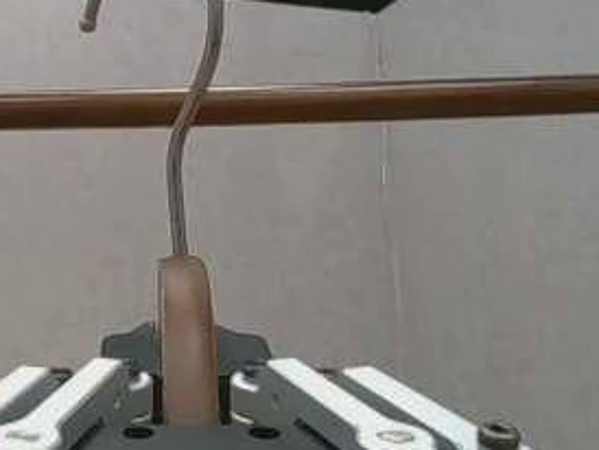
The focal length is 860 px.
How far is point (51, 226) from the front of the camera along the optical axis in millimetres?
2046

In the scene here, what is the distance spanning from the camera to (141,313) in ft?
6.89

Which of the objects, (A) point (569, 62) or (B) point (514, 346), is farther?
(A) point (569, 62)

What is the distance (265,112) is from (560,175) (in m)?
0.79

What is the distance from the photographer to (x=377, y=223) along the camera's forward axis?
1417 millimetres

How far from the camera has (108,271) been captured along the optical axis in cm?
209.3

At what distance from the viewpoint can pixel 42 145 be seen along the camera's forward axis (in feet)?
6.71

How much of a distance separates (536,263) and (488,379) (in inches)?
6.65

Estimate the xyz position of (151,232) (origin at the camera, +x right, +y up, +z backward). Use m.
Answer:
(-0.371, -0.020, -2.137)

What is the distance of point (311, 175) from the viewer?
57.48 inches

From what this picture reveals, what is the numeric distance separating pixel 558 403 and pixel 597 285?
0.17m

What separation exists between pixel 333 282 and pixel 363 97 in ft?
2.94

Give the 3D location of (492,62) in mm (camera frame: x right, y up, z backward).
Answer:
(393, 342, -1862)

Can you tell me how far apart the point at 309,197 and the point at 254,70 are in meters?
0.87

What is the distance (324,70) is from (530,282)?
47.38 inches

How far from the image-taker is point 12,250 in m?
2.00

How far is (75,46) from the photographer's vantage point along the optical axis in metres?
2.10

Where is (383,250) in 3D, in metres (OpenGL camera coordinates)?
(0.126, -0.037, -1.404)

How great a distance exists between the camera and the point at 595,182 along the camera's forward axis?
1.26 meters
